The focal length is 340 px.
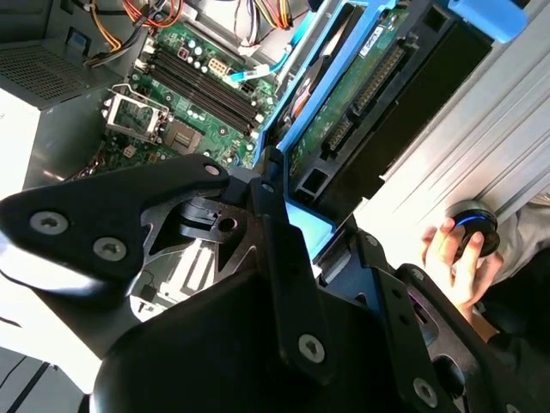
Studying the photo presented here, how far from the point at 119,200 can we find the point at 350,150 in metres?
0.07

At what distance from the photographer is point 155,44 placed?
37.7 centimetres

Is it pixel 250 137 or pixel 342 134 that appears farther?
pixel 250 137

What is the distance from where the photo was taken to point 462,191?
0.46m

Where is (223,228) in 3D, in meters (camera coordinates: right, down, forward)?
(-0.017, 0.008, 0.113)

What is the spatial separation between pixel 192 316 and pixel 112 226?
0.086ft

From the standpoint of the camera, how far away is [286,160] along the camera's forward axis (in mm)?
154

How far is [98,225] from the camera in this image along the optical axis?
72 millimetres

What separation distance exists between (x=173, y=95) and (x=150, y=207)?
14.07 inches

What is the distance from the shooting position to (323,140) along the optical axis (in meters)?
0.12

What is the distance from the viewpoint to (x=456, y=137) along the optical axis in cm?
42.1

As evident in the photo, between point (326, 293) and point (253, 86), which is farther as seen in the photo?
point (253, 86)

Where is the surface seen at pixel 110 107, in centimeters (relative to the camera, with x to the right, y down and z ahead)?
(-19.0, -11.4, 39.3)

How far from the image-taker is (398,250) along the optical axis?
511mm

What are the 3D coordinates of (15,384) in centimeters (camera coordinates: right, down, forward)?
(-132.4, 91.7, 172.4)

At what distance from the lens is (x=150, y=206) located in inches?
3.37

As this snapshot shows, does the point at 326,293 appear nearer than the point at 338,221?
Yes

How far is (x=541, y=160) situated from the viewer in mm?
424

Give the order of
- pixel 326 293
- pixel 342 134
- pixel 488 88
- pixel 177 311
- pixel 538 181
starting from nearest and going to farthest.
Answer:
1. pixel 177 311
2. pixel 326 293
3. pixel 342 134
4. pixel 488 88
5. pixel 538 181

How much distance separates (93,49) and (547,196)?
2.758ft

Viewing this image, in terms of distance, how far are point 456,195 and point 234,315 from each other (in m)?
0.47

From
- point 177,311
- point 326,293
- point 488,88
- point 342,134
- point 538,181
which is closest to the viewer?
point 177,311
